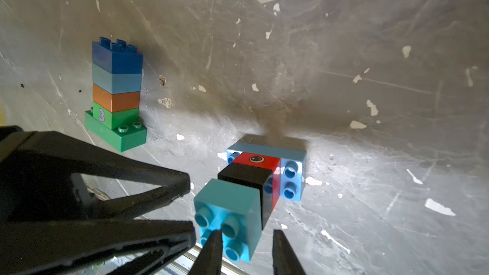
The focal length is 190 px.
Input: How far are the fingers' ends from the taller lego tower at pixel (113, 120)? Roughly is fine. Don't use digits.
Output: nineteen centimetres
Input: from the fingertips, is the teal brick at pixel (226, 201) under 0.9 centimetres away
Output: no
